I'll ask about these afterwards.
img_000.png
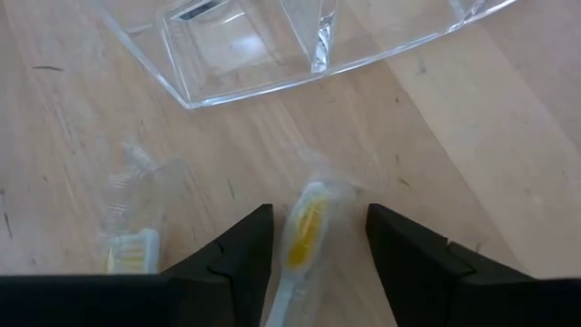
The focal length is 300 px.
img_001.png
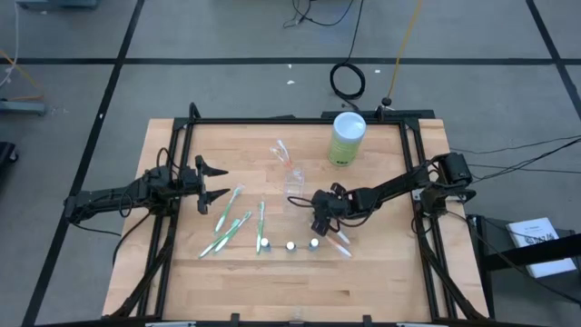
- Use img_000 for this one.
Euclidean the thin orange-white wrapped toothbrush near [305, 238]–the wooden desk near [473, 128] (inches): 3.1
